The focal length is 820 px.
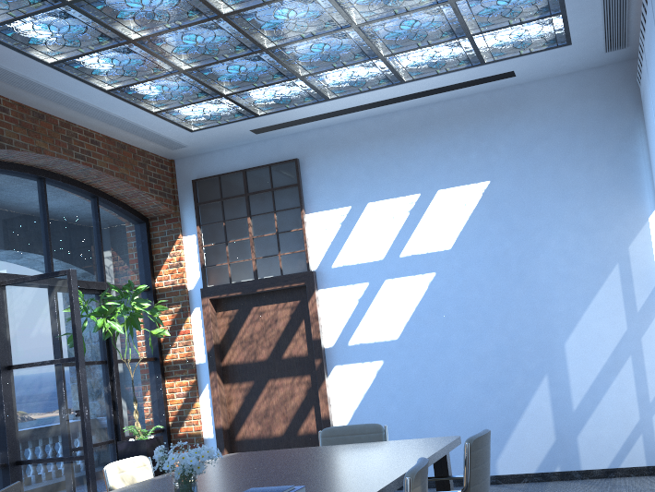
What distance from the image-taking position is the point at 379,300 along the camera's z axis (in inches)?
344

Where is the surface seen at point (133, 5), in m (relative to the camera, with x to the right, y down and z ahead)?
(-1.34, -1.66, 5.78)

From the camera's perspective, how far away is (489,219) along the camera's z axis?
8.44 metres

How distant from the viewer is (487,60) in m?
7.72

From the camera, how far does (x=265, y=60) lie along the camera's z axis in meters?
7.06

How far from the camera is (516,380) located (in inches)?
322

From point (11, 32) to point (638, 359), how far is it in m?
6.15

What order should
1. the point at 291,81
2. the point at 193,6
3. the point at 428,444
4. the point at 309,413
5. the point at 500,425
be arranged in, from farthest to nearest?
the point at 309,413, the point at 500,425, the point at 291,81, the point at 193,6, the point at 428,444

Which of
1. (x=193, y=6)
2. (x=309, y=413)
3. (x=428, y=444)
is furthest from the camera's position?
(x=309, y=413)

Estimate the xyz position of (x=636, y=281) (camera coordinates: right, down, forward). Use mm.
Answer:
(2974, 341, 7905)

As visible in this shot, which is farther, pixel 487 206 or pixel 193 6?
pixel 487 206

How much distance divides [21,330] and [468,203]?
453cm

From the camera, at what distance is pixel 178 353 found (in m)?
9.44

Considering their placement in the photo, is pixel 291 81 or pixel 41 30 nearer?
pixel 41 30

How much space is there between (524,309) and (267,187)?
313 cm

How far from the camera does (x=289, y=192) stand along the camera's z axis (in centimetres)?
917

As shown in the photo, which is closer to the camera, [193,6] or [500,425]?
[193,6]

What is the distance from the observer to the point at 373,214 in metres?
8.86

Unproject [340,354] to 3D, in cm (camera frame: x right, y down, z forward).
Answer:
(15, 118, 883)

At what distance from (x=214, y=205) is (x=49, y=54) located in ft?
10.9

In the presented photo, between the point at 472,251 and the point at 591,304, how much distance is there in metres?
1.29

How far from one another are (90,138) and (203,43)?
2240 millimetres

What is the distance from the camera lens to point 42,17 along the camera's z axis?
579 cm
